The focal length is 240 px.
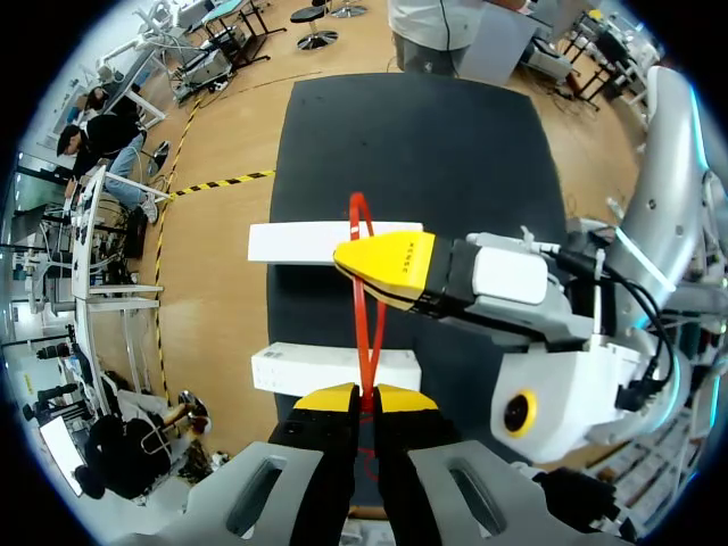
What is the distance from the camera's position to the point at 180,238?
1326 millimetres

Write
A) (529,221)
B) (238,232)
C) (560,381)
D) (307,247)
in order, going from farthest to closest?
1. (238,232)
2. (529,221)
3. (307,247)
4. (560,381)

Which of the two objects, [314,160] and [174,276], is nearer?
[314,160]

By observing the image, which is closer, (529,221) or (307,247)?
(307,247)

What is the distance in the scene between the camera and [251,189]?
4.214 feet

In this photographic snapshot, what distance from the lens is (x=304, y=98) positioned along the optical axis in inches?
18.67

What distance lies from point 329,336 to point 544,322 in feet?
1.37

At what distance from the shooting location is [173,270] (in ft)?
4.36

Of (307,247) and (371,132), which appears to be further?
(371,132)

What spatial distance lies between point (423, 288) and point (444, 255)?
1.7 centimetres

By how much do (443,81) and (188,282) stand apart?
176.2cm

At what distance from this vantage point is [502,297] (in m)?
0.08

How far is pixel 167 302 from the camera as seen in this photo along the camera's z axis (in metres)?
1.33

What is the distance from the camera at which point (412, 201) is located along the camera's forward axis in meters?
0.46

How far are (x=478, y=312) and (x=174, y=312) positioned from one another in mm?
1926

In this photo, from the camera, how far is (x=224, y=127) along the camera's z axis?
51.96 inches

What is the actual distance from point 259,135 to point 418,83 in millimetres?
1292

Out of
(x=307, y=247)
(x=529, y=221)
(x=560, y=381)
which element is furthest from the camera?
(x=529, y=221)

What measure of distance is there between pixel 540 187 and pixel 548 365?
1.760 feet

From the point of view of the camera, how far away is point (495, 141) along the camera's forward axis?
1.462 feet

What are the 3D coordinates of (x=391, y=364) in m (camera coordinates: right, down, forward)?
(0.036, 0.134, 0.370)

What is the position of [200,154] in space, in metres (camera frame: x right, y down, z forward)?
(-1.306, -0.985, 1.331)

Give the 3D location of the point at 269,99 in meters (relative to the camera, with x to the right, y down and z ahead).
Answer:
(-0.748, -1.354, 1.298)
